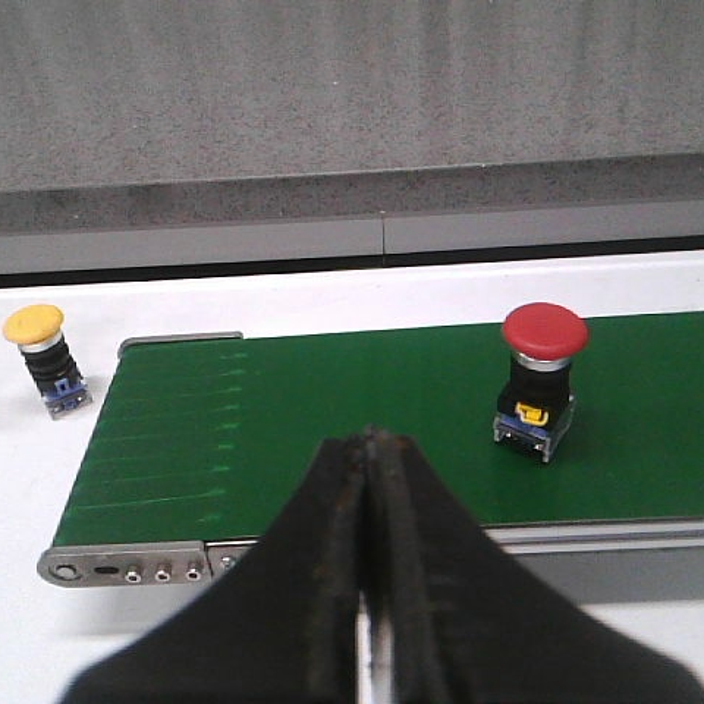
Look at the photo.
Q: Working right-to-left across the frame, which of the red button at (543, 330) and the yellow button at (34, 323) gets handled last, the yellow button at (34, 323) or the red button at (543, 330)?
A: The yellow button.
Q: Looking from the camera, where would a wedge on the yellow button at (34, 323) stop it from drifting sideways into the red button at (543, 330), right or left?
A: Right.
